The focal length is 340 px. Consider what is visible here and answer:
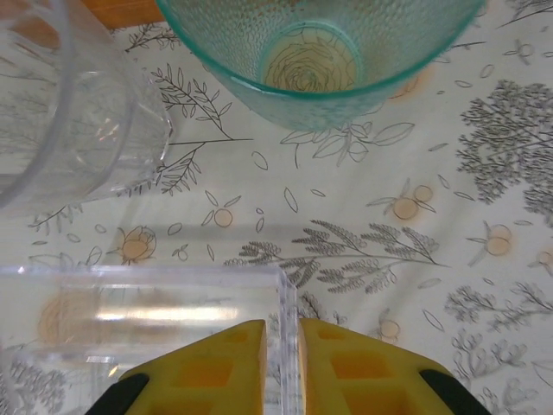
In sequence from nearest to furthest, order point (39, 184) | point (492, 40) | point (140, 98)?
point (39, 184) → point (140, 98) → point (492, 40)

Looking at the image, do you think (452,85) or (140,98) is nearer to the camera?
(140,98)

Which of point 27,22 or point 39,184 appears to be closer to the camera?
point 39,184

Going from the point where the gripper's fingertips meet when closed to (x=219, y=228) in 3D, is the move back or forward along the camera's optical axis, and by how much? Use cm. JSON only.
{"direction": "forward", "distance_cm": 7.7}

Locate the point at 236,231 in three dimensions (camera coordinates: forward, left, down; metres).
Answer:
(0.170, 0.021, 0.012)

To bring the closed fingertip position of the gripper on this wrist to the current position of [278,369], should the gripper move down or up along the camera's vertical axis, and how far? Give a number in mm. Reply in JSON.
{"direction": "down", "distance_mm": 47}

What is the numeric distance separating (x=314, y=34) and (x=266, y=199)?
0.275 ft

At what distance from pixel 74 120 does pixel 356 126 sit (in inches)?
4.75

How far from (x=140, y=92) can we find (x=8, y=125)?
101 mm

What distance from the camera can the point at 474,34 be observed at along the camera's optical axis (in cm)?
16.0

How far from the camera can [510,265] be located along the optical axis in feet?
0.532

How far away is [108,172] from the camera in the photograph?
0.118 meters

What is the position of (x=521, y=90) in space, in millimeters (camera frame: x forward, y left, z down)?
(159, -116, -56)

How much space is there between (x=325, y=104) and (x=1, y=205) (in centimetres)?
8.2

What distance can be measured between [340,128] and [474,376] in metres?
0.139

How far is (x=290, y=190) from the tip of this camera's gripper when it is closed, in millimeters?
86

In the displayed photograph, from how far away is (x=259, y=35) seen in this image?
0.506 feet

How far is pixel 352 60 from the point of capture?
0.161 meters

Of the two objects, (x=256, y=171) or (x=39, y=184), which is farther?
(x=256, y=171)

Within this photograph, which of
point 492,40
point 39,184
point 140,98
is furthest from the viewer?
point 492,40

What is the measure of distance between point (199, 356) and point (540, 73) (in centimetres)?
19.1

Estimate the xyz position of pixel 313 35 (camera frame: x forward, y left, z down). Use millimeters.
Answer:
(163, -17, -84)

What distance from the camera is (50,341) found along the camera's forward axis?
17.8 centimetres

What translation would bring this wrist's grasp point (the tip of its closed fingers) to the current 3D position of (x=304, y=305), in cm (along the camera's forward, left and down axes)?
(7.6, -1.2, 1.4)

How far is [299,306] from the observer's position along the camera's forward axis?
0.169 metres

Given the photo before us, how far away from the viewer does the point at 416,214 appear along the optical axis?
164 mm

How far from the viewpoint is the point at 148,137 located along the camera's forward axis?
0.140 m
